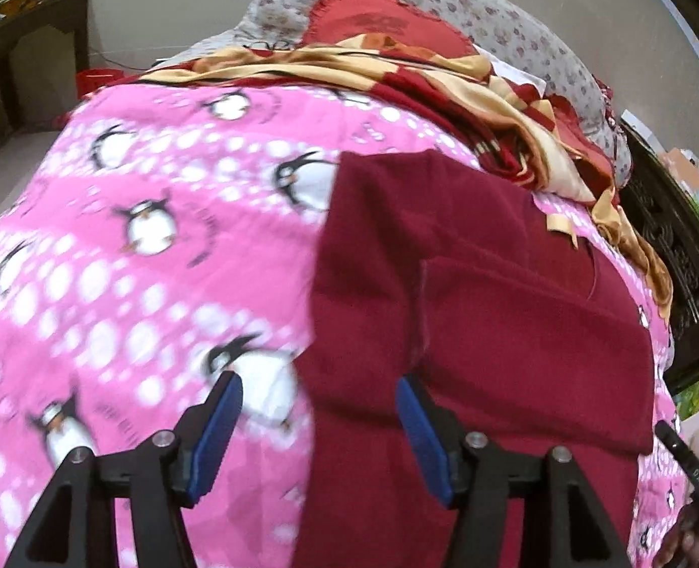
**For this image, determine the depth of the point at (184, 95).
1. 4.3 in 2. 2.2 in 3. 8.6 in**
3

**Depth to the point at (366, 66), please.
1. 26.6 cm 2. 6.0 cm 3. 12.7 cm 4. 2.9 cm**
1

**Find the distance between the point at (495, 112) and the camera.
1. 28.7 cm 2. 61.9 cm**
1

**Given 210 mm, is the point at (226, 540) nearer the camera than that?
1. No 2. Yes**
2

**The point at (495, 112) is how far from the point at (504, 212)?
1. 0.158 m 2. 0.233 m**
1

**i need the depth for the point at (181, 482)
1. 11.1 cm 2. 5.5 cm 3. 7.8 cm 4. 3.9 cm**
2

